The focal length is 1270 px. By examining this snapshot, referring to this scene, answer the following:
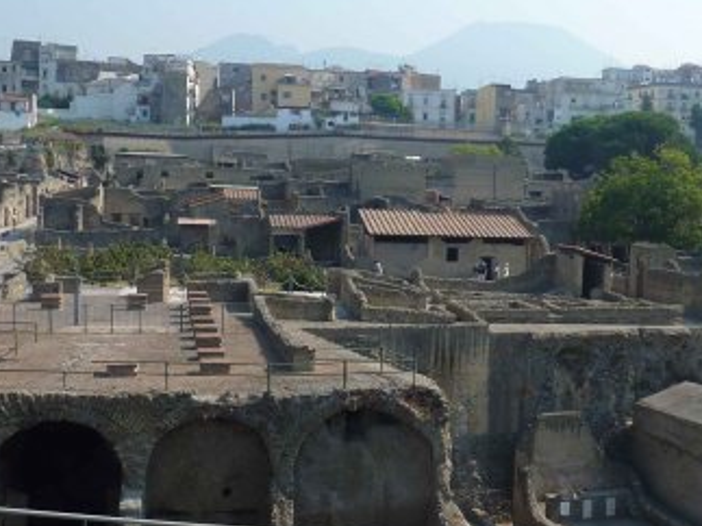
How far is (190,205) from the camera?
5809 cm

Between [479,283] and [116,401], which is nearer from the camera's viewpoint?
[116,401]

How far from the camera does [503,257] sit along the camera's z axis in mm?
50619

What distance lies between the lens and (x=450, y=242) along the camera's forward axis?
50.1 metres

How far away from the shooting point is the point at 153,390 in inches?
811

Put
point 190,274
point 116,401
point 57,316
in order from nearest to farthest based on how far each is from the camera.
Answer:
point 116,401
point 57,316
point 190,274

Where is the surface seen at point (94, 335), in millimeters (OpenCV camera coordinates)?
(-5337, 1528, 26904)

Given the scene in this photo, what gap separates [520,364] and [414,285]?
6.37m

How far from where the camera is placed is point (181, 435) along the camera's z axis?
69.0 feet

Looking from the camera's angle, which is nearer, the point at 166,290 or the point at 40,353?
the point at 40,353

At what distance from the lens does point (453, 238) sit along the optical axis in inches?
1972

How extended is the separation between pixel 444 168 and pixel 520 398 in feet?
132

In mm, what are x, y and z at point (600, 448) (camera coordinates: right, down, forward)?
(6633, 4935, 33190)

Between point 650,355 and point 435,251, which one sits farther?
point 435,251

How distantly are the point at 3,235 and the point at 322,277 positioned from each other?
21.0m

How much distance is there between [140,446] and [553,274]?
29.1m

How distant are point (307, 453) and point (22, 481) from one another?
16.3 feet

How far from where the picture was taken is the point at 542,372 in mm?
34278

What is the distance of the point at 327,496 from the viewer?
22244 millimetres

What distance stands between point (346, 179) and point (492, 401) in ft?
130

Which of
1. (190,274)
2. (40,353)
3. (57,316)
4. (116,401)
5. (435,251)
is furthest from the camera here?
(435,251)

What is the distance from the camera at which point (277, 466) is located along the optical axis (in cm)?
2111

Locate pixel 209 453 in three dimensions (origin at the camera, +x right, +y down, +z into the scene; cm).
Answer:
(-236, 319, 2139)
